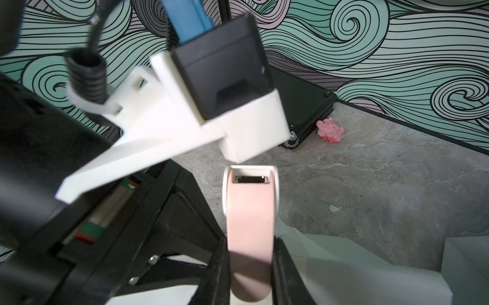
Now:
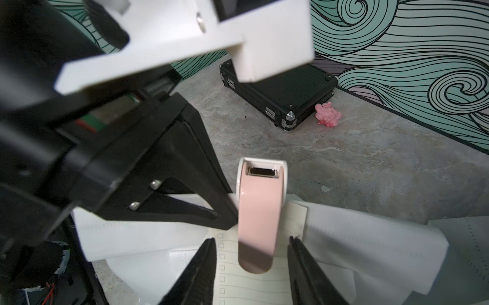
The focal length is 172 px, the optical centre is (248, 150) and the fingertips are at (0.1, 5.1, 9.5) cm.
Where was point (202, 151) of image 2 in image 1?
[197, 215]
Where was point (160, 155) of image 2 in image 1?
[157, 236]
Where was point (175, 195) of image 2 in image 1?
[173, 256]
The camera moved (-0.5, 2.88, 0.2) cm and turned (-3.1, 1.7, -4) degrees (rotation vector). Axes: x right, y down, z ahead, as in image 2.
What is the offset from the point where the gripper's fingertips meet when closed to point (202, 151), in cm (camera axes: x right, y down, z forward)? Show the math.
Same point in image 1: (197, 215)
Lens distortion: small, but non-square pixels can throw off triangulation
Depth ≈ 10.6 cm
Right of the camera = (x - centre x) * depth / focal length = (202 - 248) * 10.6 / 172 = -2.8 cm
Down from the camera = (y - centre y) * depth / focal length = (151 - 150) * 10.6 / 172 = 0.1 cm
Offset = (right, down, depth) - fingertips = (-2.8, 0.1, 10.6) - (0.1, 5.1, 9.5) = (-2.9, -5.0, 1.1) cm
Would the fingertips close on that exact spot? no
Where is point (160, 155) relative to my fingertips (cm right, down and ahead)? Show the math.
Same point in image 1: (157, 236)
Lens distortion: small, but non-square pixels can throw off triangulation
Depth ≈ 8.2 cm
Right of the camera = (x - centre x) * depth / focal length = (160 - 248) * 8.2 / 172 = -4.2 cm
Down from the camera = (y - centre y) * depth / focal length = (155 - 150) * 8.2 / 172 = 0.2 cm
Offset = (right, down, depth) - fingertips = (-4.2, 0.2, 8.2) - (0.1, 5.1, 9.5) = (-4.3, -4.9, -1.3) cm
Would the fingertips close on that exact spot? no
